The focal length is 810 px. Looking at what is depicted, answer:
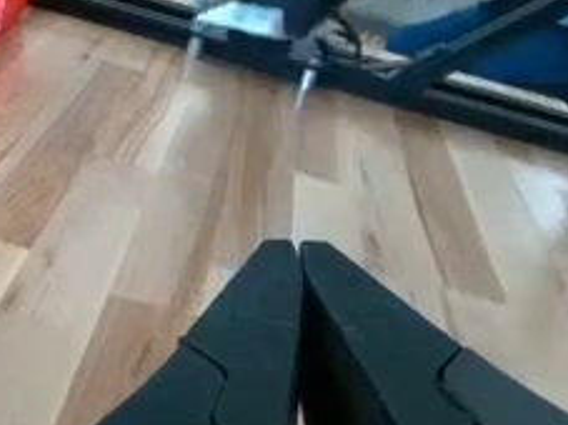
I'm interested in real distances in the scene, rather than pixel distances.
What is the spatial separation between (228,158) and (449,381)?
491 mm

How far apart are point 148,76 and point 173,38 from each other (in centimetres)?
10.5

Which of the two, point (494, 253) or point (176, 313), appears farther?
point (494, 253)

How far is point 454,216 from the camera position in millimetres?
580

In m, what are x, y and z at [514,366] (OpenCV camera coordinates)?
(0.118, 0.079, 0.435)

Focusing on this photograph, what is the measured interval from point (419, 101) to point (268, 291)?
691 mm

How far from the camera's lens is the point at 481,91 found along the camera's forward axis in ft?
2.640

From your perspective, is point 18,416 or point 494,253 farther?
point 494,253

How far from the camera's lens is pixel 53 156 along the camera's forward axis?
1.602 feet

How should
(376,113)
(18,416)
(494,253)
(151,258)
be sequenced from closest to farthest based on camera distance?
1. (18,416)
2. (151,258)
3. (494,253)
4. (376,113)

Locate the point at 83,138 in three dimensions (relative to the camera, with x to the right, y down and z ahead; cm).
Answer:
(-13.1, -4.8, 52.0)

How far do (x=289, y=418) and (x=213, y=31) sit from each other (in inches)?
27.21

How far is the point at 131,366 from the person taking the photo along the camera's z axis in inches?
13.76

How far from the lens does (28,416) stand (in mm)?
310

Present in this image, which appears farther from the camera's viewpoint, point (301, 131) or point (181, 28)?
point (181, 28)

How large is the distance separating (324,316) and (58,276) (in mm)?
324

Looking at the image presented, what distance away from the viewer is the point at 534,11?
28.68 inches

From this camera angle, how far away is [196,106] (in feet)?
2.043

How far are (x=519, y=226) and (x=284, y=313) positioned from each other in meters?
0.539

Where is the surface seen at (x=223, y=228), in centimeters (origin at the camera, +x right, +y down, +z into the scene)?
(-3.6, 0.9, 47.1)

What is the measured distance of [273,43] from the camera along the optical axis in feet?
2.413

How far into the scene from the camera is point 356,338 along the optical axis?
78 mm

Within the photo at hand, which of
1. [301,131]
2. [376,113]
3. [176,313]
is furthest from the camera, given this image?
[376,113]
